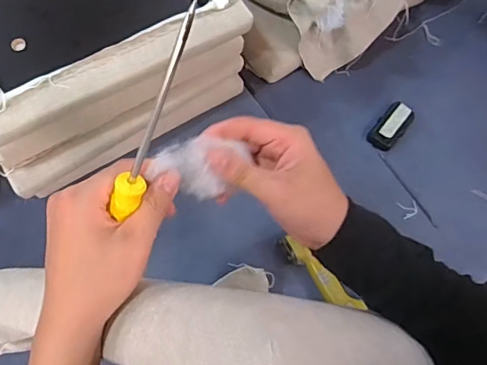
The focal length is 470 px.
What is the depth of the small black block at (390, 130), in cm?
89.1
